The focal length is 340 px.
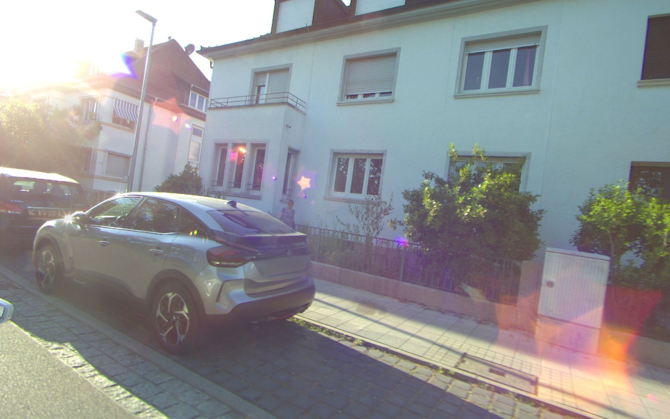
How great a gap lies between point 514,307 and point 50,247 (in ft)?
24.6

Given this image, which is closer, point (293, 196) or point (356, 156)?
point (356, 156)

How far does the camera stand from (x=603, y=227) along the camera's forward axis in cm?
560

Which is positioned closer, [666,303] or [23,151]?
[666,303]

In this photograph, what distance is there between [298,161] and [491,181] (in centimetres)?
745

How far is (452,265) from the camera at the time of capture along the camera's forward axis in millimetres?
6246

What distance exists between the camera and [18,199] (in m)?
6.30

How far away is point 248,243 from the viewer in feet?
11.1

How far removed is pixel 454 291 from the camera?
638cm

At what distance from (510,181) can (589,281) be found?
1.97 meters

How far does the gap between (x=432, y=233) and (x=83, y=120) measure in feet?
78.2

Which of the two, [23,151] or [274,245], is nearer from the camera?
[274,245]

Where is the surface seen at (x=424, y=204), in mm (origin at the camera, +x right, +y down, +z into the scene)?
(1775, -270, 6908)

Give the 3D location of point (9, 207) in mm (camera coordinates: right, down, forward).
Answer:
(-5573, -192, 5879)

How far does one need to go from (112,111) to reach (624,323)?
952 inches

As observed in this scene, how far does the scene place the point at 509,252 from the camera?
592 centimetres

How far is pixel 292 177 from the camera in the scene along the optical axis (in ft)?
39.7

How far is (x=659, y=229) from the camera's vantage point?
16.6ft

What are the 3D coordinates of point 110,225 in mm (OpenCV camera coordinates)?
(-2725, 79, 4142)

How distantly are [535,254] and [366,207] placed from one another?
3820mm

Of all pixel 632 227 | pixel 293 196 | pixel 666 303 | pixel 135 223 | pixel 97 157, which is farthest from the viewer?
pixel 97 157

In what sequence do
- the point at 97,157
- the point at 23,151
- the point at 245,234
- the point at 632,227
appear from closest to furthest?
the point at 245,234
the point at 632,227
the point at 23,151
the point at 97,157

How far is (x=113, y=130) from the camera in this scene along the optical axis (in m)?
20.3
